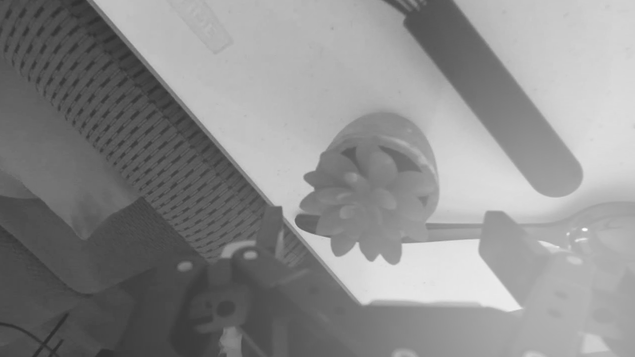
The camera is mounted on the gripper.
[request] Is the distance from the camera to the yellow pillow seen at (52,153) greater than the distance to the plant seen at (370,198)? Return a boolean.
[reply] True
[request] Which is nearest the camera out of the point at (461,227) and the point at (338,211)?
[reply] Of the point at (461,227) and the point at (338,211), nearest the camera position is the point at (338,211).
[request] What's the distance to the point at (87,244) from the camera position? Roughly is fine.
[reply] The camera is separated from the point at (87,244) by 83 cm.
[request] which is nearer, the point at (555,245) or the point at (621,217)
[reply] Of the point at (555,245) and the point at (621,217), nearest the camera position is the point at (621,217).
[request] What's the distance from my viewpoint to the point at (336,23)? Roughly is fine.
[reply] The picture puts the point at (336,23) at a depth of 20 cm.
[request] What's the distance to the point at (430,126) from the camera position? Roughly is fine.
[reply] Seen from the camera, the point at (430,126) lies at a depth of 21 cm.
